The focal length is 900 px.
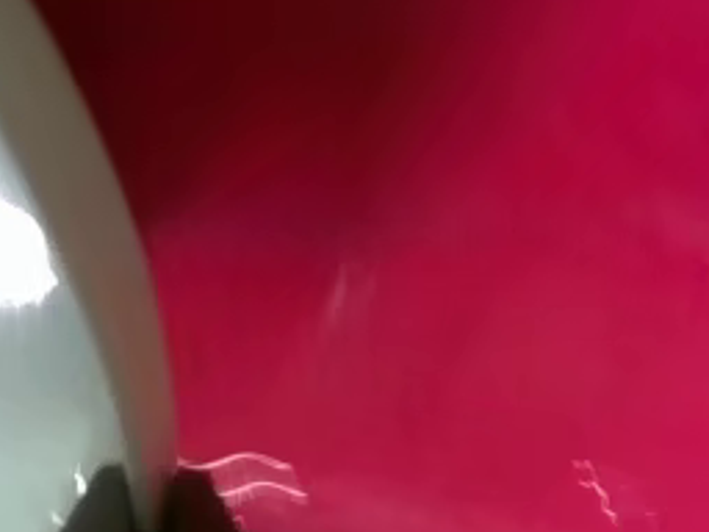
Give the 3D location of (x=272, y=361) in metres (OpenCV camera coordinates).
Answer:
(-0.012, 0.014, 0.132)

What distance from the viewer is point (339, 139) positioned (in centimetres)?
11.1

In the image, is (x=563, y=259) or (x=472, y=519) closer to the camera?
(x=563, y=259)

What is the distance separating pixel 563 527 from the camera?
0.427ft

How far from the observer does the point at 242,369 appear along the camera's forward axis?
13.5cm

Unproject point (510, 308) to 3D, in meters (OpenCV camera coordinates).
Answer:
(0.018, 0.005, 0.115)

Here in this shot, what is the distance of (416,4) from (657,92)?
25 mm

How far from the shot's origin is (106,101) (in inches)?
4.64

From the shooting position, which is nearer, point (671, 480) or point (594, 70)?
point (594, 70)

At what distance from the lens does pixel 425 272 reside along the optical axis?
117 millimetres

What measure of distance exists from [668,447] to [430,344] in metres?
0.029

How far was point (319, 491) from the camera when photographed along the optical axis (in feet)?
0.468

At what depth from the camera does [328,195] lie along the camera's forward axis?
0.378 feet

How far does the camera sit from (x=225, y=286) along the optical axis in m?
0.128

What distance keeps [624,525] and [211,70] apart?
77 mm

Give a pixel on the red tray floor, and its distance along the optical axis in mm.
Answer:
(602, 103), 99 mm

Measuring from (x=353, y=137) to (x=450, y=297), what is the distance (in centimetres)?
2.4
